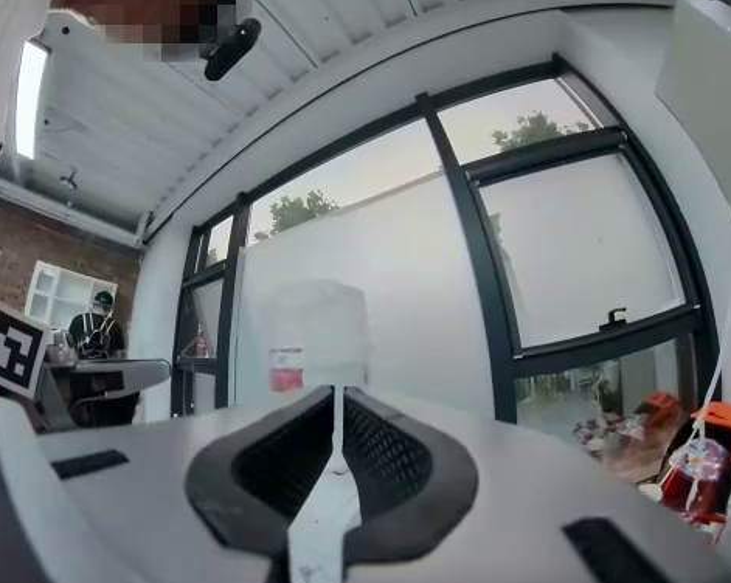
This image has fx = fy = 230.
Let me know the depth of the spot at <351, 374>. 488 mm.
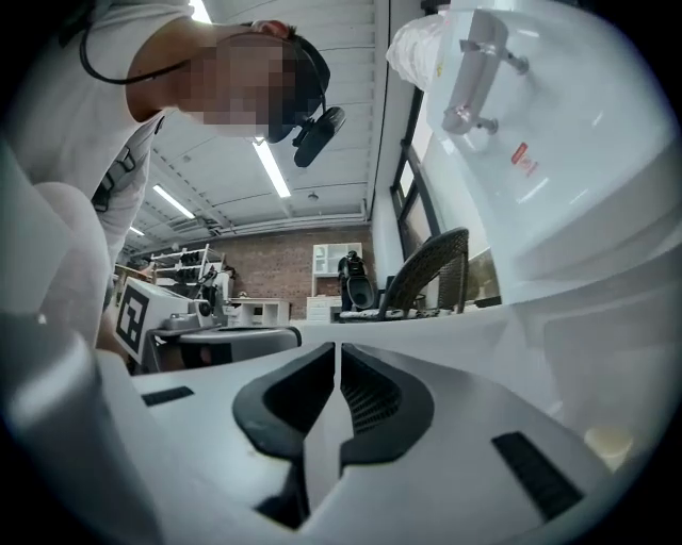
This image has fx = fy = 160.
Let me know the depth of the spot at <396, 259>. 2330 mm.
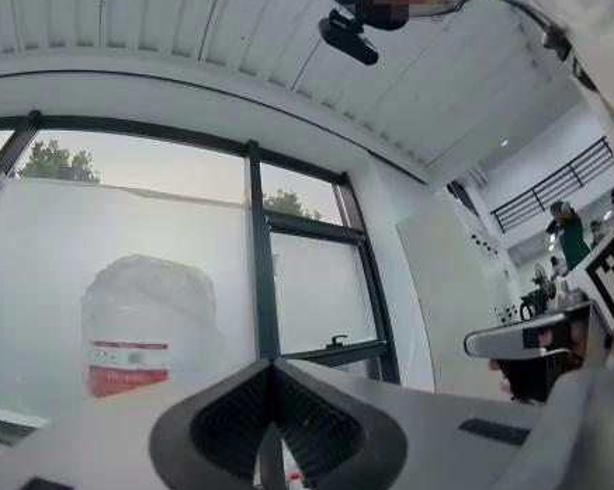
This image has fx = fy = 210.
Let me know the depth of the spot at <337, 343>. 1177 mm.
